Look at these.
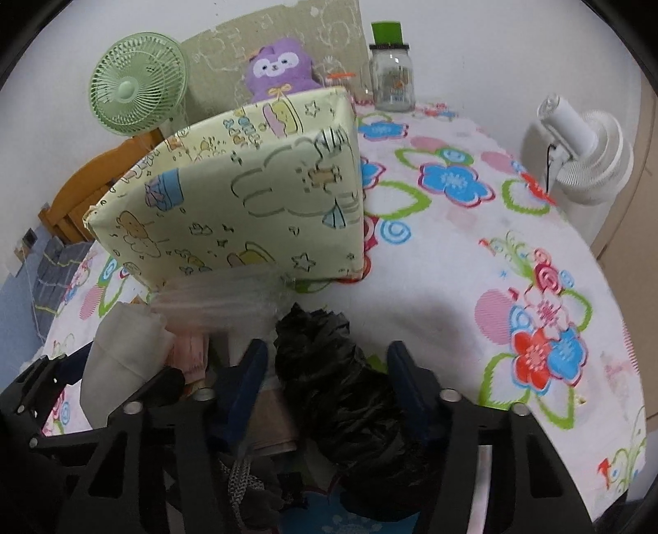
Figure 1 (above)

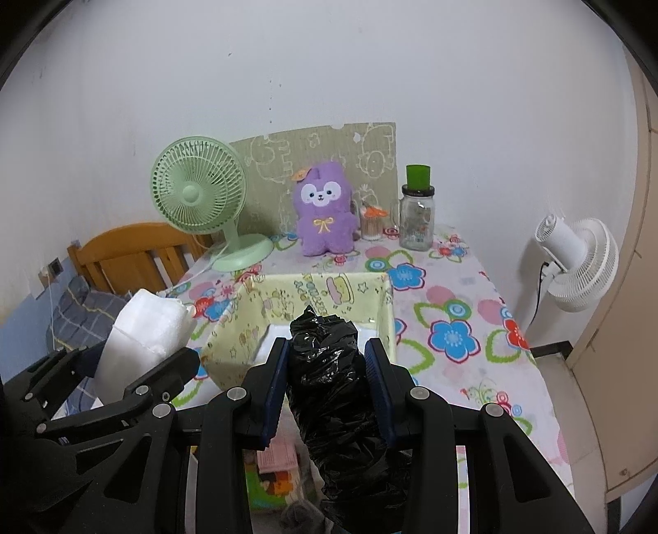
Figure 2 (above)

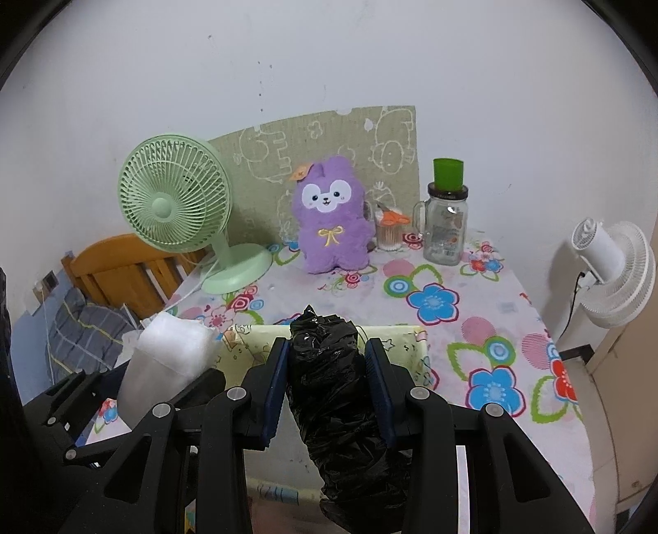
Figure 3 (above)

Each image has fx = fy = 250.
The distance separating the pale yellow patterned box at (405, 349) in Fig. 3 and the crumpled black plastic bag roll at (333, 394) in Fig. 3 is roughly 5.7 inches.
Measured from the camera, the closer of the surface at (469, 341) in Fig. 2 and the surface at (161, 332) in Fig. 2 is the surface at (161, 332) in Fig. 2.
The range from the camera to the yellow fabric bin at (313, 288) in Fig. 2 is 13.3 inches.
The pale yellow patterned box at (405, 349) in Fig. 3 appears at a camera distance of 8.8 inches.
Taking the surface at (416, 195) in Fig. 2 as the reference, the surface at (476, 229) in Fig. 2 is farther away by 6.2 inches.
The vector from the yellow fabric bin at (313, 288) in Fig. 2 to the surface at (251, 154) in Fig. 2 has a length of 17.9 inches.
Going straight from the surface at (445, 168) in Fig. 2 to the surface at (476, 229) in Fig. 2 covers 8.0 inches.
